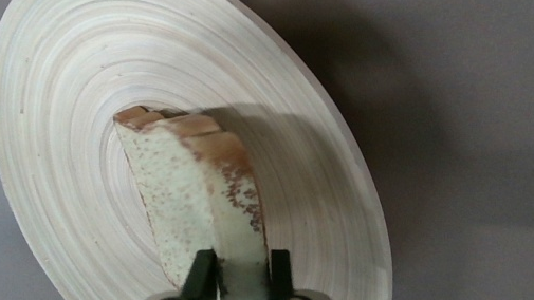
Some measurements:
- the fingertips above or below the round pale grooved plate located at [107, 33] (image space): below
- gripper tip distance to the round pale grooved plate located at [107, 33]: 6.0 in
